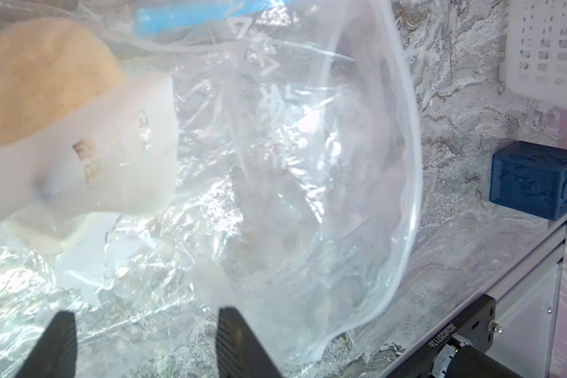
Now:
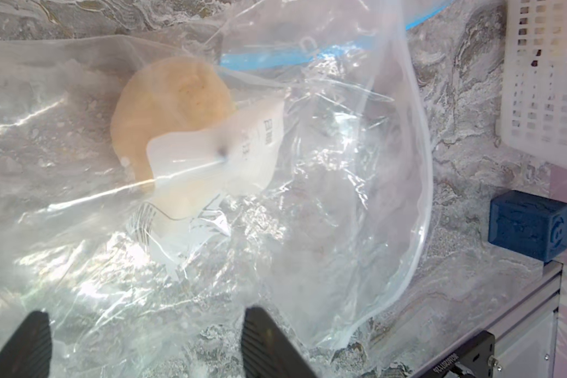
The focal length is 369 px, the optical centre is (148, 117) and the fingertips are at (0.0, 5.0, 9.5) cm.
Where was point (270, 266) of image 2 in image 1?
[228, 266]
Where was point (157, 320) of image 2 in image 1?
[85, 350]
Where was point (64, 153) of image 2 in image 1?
out of view
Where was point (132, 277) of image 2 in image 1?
[40, 307]
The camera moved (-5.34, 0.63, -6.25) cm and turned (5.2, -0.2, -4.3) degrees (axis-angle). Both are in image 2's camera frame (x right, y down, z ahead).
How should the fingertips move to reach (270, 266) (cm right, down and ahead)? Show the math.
Match in image 1: (228, 266)
Lens distortion: small
Without the rotation = (228, 266) rotated by (-5.2, 0.2, 4.3) degrees = (220, 313)
Shift in x = 220 − 270 = -50 px
Pixels from centre = 220 − 148 = 72 px
Depth = (focal length × move right − pixels from centre × move ahead) ÷ shift = (369 × (-5.34) − 72 × (-6.25)) ÷ (-50) = (-1970.46 − (-450)) ÷ (-50) = -1520.46 ÷ (-50) = 30.4 cm
Right of the camera ≈ 10.1 cm
Down from the camera ≈ 11.5 cm
From the fingertips = (right, down, depth) − fingertips = (10.1, 11.5, 30.4) − (0.0, 5.0, 9.5) = (10.1, 6.5, 20.9) cm
Is that point where the fingertips would close? no
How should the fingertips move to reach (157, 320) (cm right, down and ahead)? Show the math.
Match in image 1: (85, 350)
Lens distortion: small
Without the rotation = (85, 350) rotated by (-5.2, 0.2, 4.3) degrees = (63, 394)
Shift in x = 63 − 157 = -94 px
Pixels from centre = 63 − 148 = -85 px
Depth = (focal length × move right − pixels from centre × move ahead) ÷ shift = (369 × (-5.34) − (-85) × (-6.25)) ÷ (-94) = (-1970.46 − 531.25) ÷ (-94) = -2501.71 ÷ (-94) = 26.6 cm
Right of the camera ≈ 0.7 cm
Down from the camera ≈ 13.7 cm
From the fingertips = (right, down, depth) − fingertips = (0.7, 13.7, 26.6) − (0.0, 5.0, 9.5) = (0.7, 8.7, 17.1) cm
Is that point where the fingertips would close? no
